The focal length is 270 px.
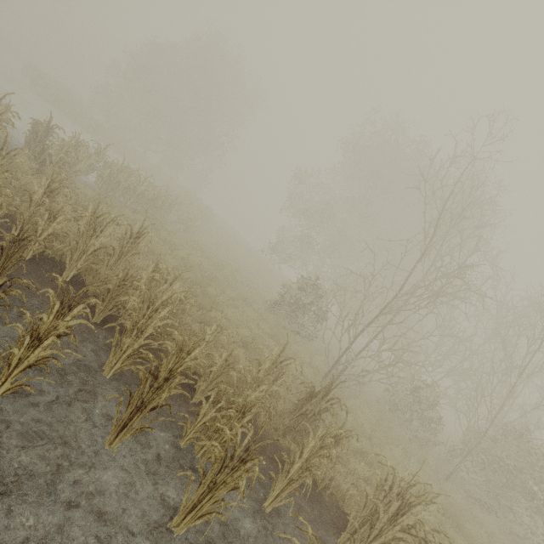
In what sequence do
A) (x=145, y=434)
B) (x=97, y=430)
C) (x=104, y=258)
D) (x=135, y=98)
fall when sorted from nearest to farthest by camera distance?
(x=97, y=430)
(x=145, y=434)
(x=104, y=258)
(x=135, y=98)

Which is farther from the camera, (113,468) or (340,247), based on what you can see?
(340,247)

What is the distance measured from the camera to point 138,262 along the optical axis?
7648 millimetres

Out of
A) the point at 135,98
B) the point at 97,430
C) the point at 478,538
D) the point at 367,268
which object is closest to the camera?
the point at 97,430

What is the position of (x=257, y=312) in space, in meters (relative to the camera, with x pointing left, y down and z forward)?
(0.65, 1.86, 12.53)

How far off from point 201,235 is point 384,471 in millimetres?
15575

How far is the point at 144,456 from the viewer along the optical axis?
3.88 m

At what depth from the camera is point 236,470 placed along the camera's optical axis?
3.18m

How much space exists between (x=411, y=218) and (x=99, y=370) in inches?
986

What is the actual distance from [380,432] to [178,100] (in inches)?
1351

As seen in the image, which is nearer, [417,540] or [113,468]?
[113,468]

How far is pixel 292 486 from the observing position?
427 centimetres

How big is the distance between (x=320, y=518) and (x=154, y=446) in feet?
11.4

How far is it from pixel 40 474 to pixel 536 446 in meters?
15.7

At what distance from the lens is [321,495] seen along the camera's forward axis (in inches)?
220

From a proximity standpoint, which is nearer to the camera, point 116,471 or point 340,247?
point 116,471

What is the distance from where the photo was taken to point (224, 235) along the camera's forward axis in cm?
2627

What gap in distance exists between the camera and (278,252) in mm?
24469

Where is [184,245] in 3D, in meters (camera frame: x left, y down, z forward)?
(4.43, -1.36, 13.82)

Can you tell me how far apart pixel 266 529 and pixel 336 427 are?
2048 millimetres
